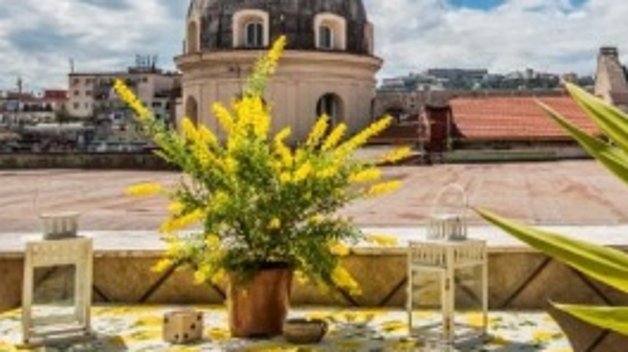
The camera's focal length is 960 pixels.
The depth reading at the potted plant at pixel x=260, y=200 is 181 cm.
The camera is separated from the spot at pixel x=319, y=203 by 186 cm.
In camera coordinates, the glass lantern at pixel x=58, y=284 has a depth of 192 cm.
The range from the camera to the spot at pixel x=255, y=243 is 183 cm.
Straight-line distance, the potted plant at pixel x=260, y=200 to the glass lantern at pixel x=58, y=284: 47 cm.
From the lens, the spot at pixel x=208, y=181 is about 184 cm away.
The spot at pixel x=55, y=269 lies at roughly 191 cm from the camera.
